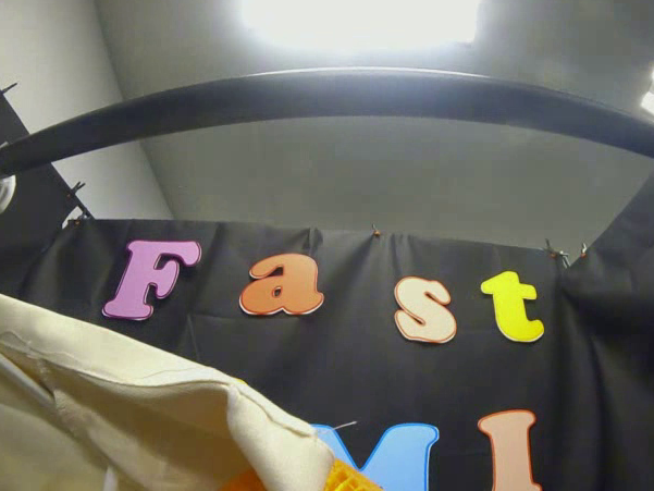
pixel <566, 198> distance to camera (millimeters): 2036
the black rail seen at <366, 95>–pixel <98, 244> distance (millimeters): 1196
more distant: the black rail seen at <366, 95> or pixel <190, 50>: pixel <190, 50>
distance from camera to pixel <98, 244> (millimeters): 1002
